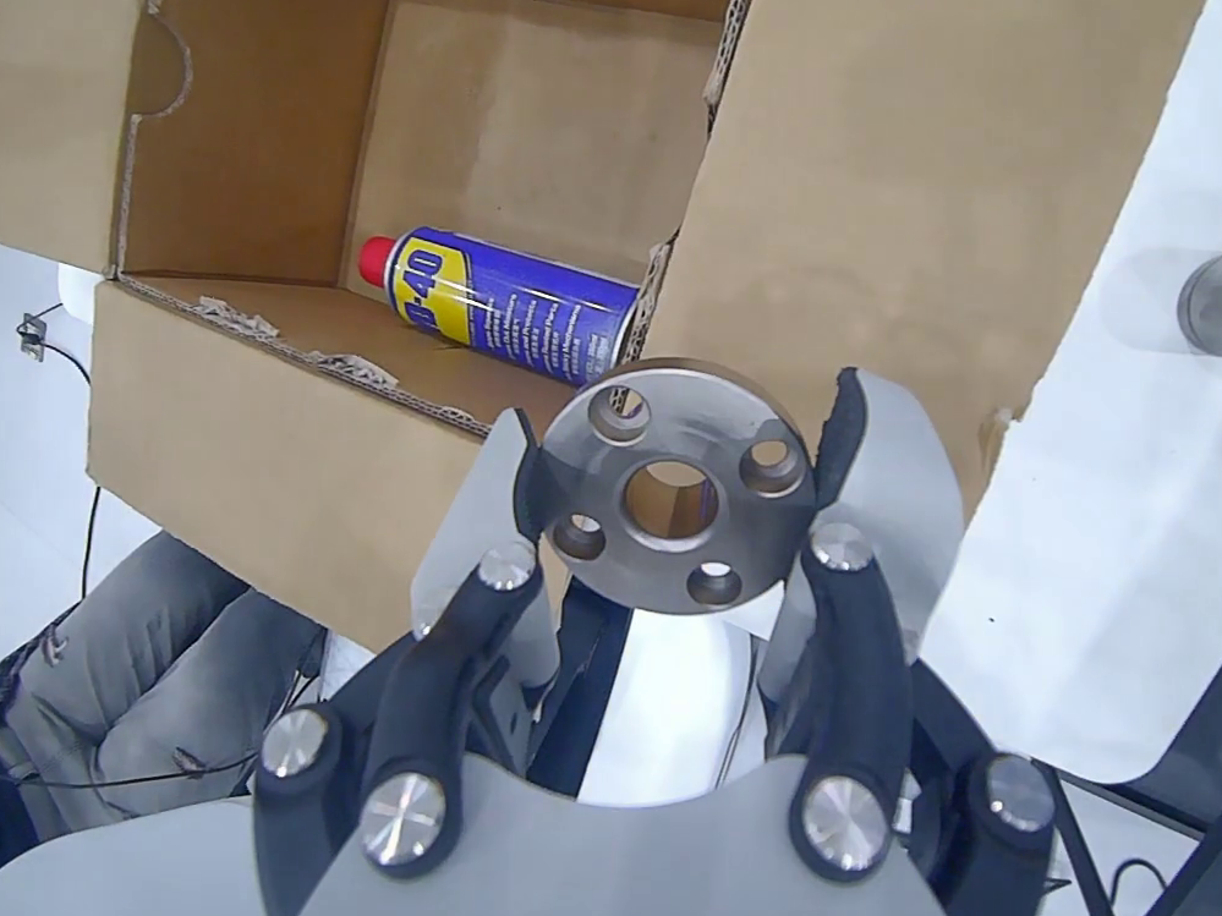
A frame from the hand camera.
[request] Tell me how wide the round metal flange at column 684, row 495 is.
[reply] 5.1 cm
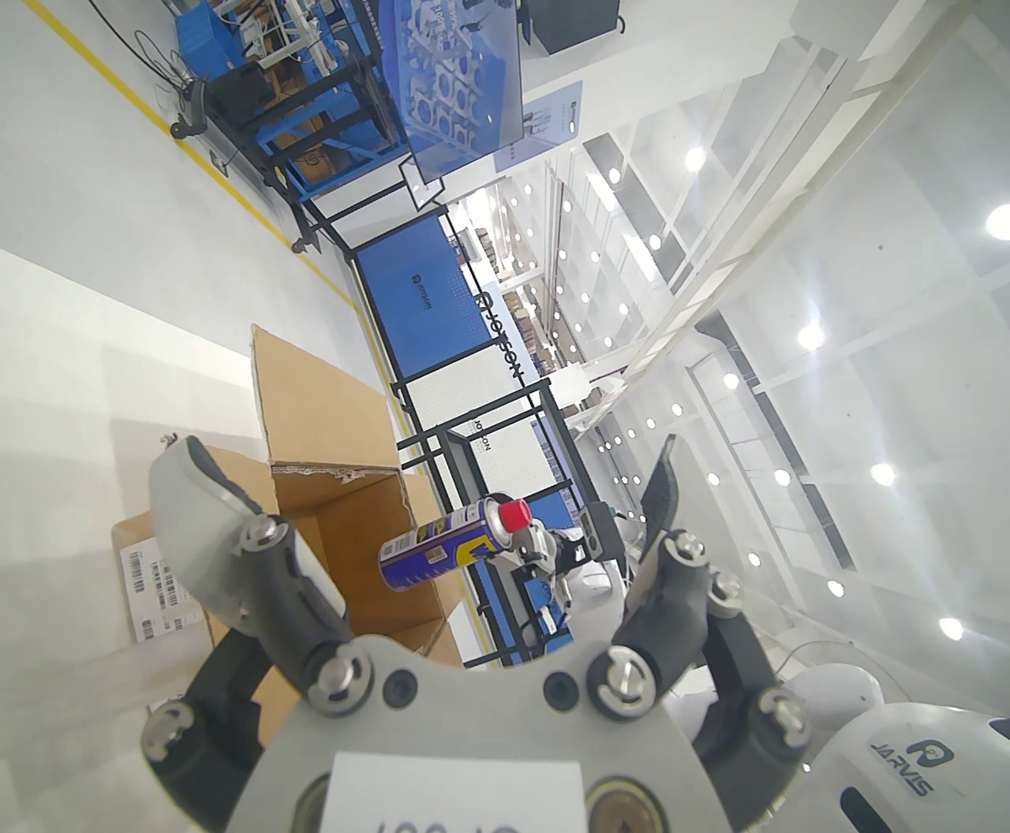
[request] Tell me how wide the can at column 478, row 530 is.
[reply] 6.1 cm
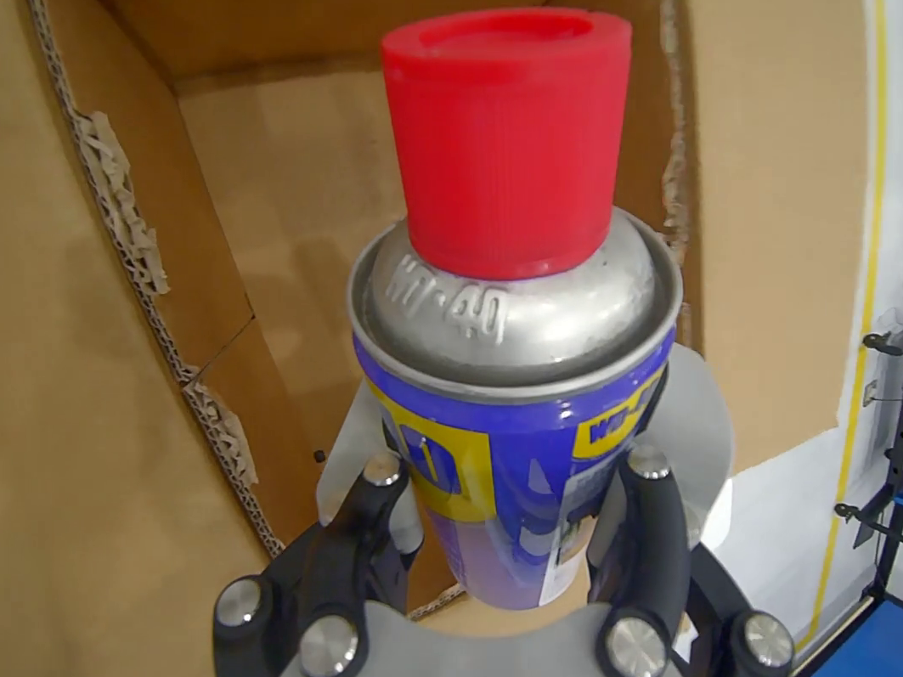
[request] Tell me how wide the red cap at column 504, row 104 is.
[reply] 3.3 cm
